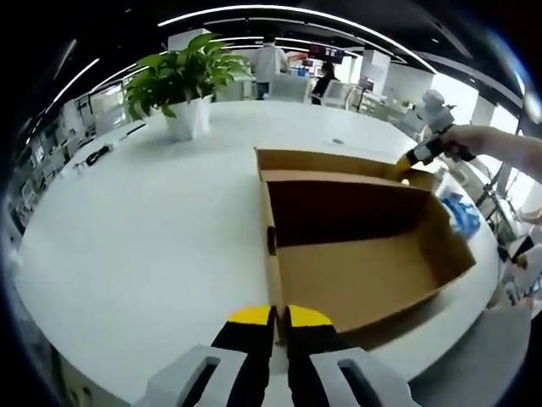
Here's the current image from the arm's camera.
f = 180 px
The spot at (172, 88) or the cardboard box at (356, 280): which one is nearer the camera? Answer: the cardboard box at (356, 280)
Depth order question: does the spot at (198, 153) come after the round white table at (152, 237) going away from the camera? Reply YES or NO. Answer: YES
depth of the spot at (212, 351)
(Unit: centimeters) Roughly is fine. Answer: approx. 6 cm
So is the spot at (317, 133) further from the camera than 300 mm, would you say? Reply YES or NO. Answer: YES
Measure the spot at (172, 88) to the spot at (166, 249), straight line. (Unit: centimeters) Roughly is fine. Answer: approx. 41 cm
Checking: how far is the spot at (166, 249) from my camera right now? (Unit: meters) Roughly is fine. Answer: approx. 0.22 m
